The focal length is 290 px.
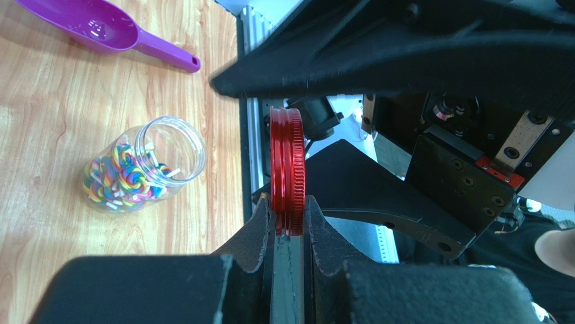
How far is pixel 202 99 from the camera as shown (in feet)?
1.547

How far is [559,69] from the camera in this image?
0.077 meters

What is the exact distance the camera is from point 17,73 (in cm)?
28.6

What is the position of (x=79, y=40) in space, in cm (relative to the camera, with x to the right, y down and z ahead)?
(-23.6, -13.8, 32.1)

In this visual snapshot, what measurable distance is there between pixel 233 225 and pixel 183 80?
23.6cm

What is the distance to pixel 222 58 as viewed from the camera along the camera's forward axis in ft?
1.769

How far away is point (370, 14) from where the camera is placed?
0.110 meters

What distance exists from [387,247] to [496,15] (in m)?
0.825

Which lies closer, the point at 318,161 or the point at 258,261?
the point at 258,261

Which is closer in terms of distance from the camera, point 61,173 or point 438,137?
point 438,137

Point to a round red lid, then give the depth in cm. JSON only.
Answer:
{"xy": [287, 162], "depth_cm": 11.6}

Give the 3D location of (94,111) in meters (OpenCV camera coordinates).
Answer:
(-0.228, -0.062, 0.333)

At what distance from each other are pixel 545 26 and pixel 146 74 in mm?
429

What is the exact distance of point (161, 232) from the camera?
35.3 cm

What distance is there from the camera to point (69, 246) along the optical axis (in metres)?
0.278

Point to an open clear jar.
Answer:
[138,168]

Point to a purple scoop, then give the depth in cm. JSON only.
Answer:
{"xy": [108, 30], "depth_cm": 35.5}

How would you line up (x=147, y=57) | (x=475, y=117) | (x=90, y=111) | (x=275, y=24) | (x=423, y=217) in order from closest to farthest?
(x=475, y=117)
(x=423, y=217)
(x=90, y=111)
(x=147, y=57)
(x=275, y=24)

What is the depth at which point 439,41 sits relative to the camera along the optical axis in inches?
3.41

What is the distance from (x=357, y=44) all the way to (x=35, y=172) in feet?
1.050
